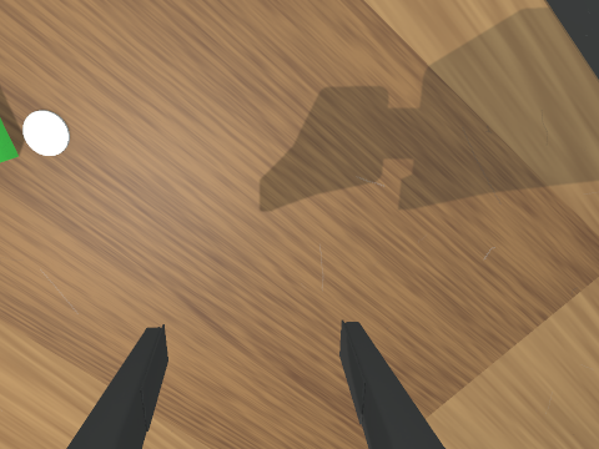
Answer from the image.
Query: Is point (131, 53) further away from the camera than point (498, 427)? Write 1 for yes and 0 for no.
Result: 0
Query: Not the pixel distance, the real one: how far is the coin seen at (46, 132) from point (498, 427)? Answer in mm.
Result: About 368 mm.
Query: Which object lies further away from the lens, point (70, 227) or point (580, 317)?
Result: Point (580, 317).
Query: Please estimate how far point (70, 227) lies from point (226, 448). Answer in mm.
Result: About 200 mm.
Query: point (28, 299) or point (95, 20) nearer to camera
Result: Point (95, 20).
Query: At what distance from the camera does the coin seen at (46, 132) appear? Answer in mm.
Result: About 226 mm.
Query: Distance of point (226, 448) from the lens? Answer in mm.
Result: About 316 mm.
